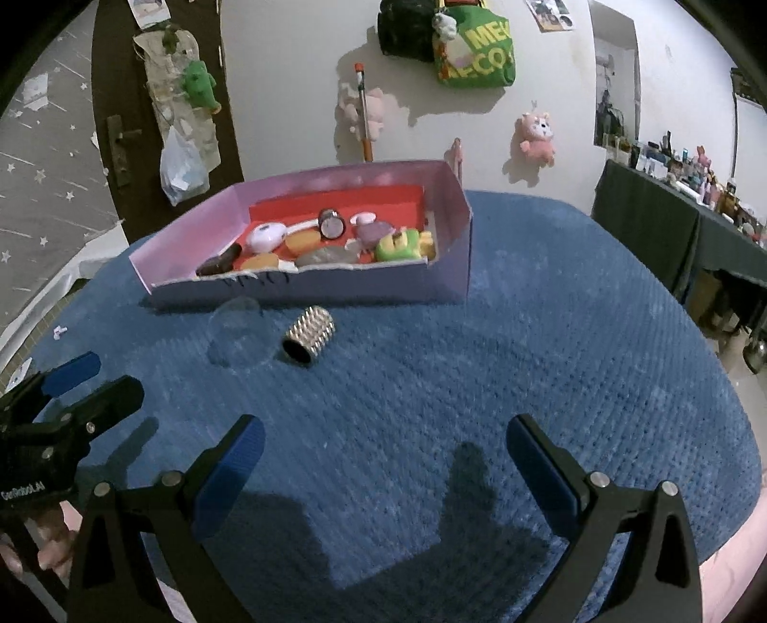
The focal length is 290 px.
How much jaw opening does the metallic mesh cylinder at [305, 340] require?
0.9 inches
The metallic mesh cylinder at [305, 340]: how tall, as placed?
0.9 inches
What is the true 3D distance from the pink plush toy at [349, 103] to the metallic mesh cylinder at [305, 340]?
49.4 inches
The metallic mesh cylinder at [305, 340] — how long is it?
1.5 inches
